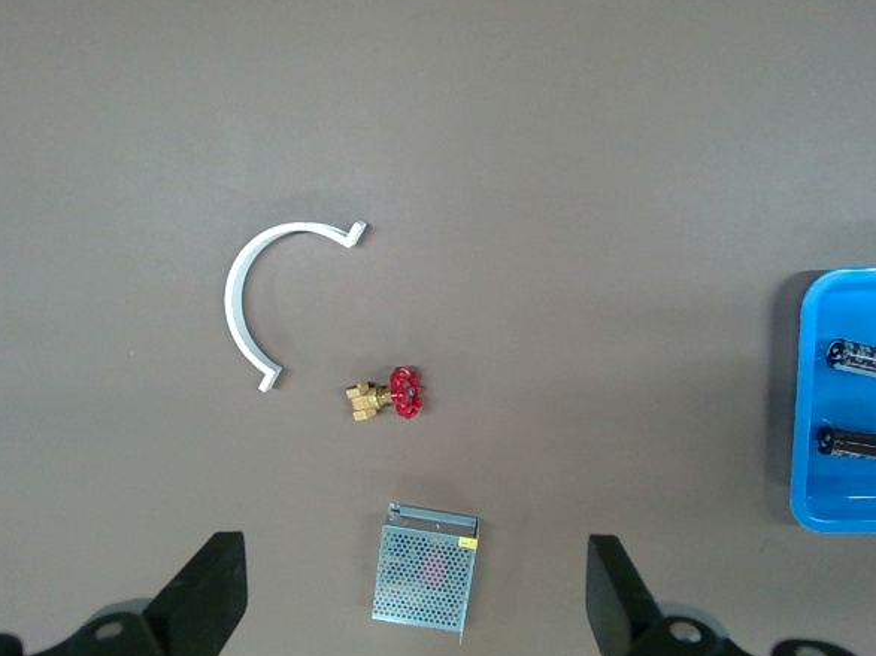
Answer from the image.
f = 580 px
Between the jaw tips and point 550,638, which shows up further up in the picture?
the jaw tips
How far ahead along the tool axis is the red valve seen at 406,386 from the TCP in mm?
approx. 405 mm
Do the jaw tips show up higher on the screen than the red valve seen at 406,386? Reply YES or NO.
NO
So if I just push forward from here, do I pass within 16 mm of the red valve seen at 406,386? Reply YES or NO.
NO
